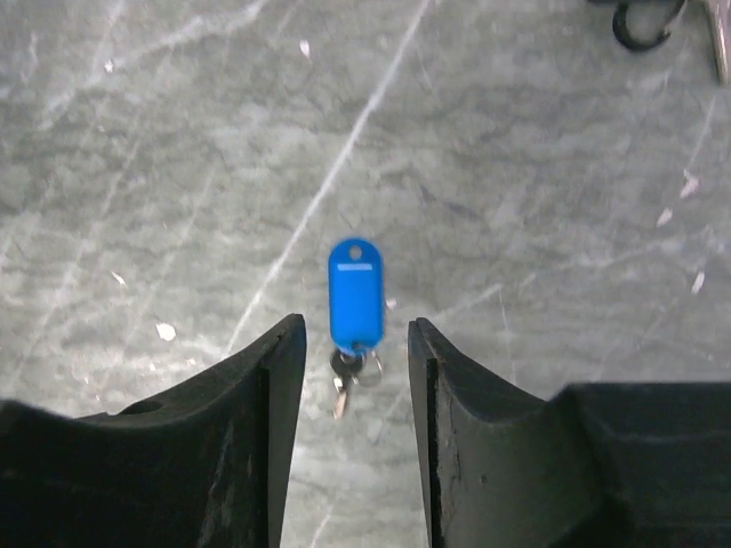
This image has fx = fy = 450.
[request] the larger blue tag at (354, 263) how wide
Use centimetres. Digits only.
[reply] 2.2
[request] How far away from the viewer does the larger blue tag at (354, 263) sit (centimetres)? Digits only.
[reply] 18.4
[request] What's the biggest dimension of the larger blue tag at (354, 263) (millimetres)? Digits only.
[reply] 48
